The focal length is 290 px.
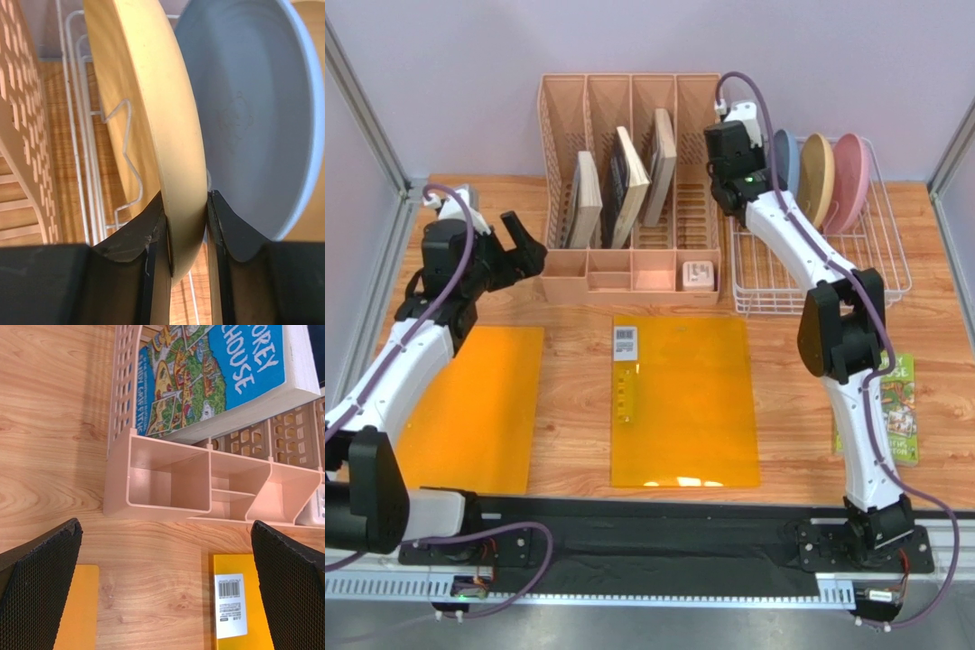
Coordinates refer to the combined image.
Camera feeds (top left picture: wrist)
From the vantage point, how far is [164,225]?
101 millimetres

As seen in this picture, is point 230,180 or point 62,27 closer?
point 230,180

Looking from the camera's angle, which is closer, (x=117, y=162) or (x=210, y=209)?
(x=210, y=209)

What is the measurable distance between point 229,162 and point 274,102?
0.065m

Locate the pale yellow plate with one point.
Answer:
(142, 102)

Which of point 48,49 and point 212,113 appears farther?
point 48,49

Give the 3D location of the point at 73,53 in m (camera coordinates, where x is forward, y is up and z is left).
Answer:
(0.293, 0.107, 0.086)

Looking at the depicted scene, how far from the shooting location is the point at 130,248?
3.06 inches

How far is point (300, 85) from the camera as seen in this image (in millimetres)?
133

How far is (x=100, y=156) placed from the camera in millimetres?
292

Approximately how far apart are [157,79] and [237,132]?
0.117 m

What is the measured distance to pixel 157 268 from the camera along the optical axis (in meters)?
0.080

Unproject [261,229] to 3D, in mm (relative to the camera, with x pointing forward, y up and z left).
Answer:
(172, -41, -60)

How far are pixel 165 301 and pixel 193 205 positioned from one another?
0.035 meters

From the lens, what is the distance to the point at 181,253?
4.36 inches

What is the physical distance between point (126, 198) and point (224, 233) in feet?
0.650

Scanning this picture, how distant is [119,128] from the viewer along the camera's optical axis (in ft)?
0.821

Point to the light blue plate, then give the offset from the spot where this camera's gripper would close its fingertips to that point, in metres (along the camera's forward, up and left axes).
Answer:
[251,115], offset (0.036, 0.047, -0.044)

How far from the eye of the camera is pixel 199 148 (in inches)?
4.18
